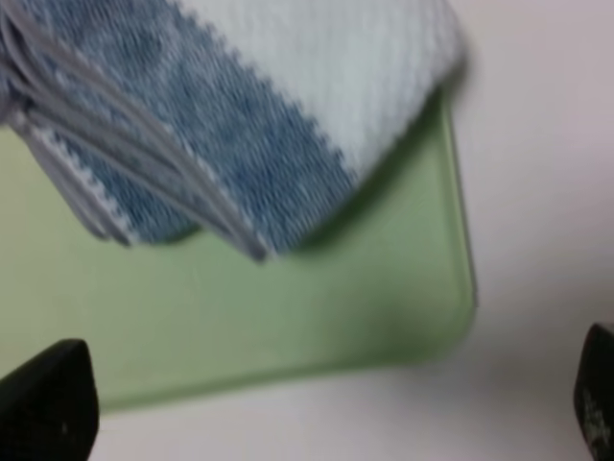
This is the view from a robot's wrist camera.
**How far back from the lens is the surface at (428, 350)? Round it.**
29 cm

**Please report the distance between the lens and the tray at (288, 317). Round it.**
29 cm

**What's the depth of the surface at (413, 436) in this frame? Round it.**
30 cm

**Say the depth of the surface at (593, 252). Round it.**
29 cm

